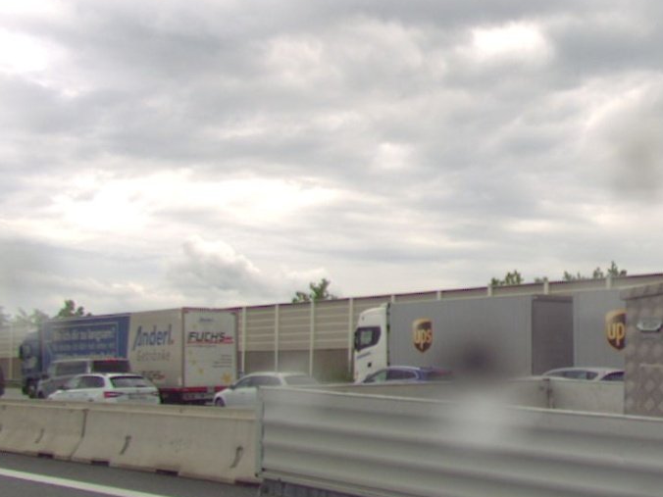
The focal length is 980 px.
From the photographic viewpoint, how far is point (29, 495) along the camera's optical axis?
1246cm

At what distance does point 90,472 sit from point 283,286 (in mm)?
11118

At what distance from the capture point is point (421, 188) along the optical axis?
4.11m

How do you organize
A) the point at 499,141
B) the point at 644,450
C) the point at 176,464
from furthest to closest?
the point at 176,464 > the point at 499,141 > the point at 644,450

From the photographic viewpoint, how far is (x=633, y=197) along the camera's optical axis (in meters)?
3.25

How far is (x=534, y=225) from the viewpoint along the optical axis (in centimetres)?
365

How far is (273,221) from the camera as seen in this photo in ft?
15.2

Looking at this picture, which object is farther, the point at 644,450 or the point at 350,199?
the point at 350,199

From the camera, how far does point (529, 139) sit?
3.44 metres

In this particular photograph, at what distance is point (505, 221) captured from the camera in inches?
145

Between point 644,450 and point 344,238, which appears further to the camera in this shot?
point 344,238

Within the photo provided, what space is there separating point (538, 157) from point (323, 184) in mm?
1331

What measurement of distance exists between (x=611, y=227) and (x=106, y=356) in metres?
45.5

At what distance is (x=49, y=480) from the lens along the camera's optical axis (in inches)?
556

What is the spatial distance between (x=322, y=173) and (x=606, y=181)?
1637 mm

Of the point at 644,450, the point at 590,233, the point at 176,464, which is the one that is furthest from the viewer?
the point at 176,464

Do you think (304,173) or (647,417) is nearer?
(647,417)

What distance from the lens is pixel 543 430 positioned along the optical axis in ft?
11.0

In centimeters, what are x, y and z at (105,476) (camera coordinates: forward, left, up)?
(1441, 308, -311)

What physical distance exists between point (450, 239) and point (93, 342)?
45.9 meters

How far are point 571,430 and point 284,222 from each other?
1.87 meters

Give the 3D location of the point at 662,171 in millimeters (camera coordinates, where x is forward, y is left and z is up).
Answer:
(3176, -1098, 266)

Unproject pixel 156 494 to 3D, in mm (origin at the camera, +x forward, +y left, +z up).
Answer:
(12121, 2034, -2846)
